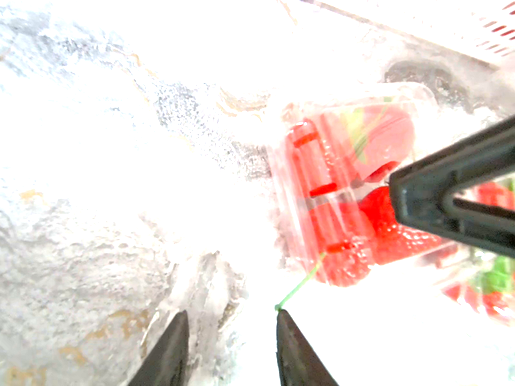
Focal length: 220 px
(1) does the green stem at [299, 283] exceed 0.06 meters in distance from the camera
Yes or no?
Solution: Yes
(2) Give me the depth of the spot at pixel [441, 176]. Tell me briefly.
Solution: Estimated at 0.076 meters.
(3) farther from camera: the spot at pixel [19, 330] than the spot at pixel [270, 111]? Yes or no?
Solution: No
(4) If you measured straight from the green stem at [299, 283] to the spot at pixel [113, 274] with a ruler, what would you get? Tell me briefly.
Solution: Just about 0.097 meters.
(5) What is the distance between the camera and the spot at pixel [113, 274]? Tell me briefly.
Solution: It's about 0.094 meters away.
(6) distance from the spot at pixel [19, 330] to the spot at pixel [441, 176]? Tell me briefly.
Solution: Roughly 0.167 meters in a straight line.
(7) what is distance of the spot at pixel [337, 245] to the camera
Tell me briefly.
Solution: About 0.107 meters from the camera.
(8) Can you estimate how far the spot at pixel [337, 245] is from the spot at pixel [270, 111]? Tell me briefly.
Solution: Roughly 0.084 meters.
